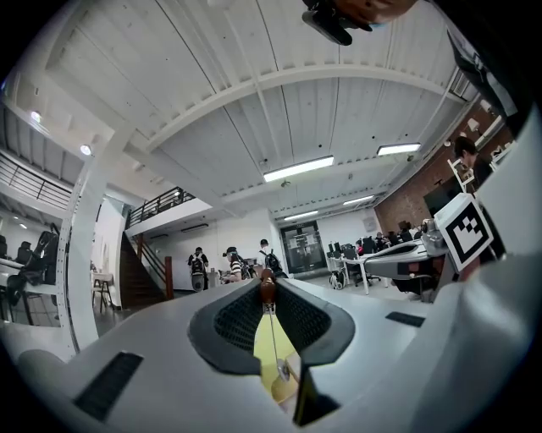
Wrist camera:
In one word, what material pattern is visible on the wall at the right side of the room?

Brick

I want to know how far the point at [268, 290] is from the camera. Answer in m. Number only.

0.09

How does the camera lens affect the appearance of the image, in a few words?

Wide fisheye distortion with dark corners

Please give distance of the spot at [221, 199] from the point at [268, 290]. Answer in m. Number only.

3.29

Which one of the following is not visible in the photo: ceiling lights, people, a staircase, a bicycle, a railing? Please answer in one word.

Bicycle

